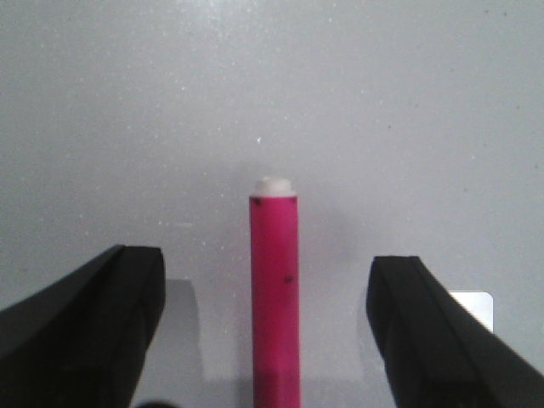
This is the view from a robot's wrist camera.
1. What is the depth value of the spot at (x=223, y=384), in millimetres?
147 mm
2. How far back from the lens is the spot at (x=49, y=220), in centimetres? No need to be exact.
15 cm
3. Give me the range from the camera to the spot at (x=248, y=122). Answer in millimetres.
146 mm
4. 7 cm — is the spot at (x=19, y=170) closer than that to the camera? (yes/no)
no
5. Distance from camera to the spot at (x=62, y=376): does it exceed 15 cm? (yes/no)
no
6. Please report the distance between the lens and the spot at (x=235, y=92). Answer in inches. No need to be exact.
6 in
